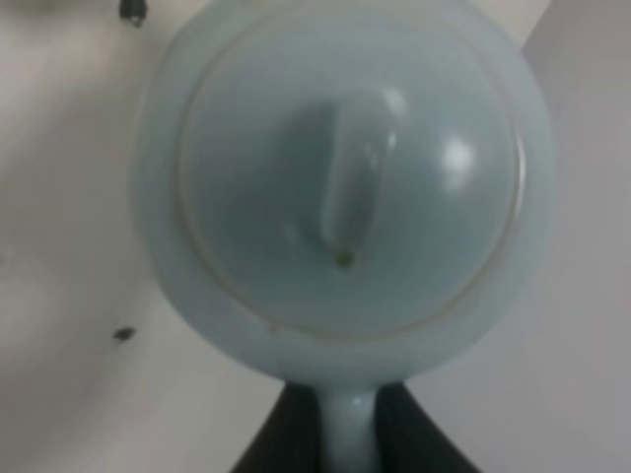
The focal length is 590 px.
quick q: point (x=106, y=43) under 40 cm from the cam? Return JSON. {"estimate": true}
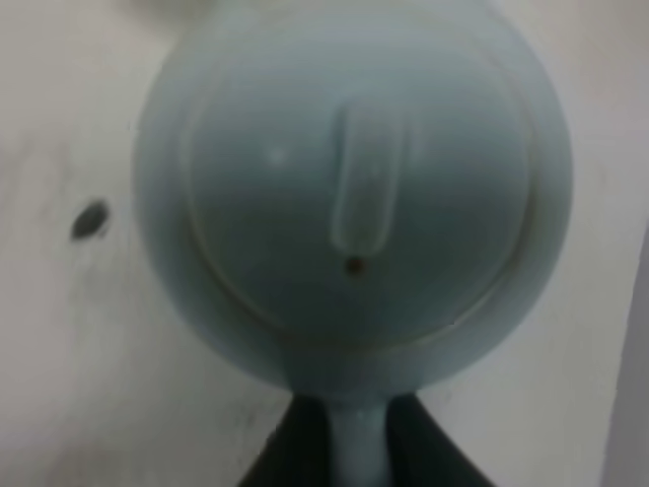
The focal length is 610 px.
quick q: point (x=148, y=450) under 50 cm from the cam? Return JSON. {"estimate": true}
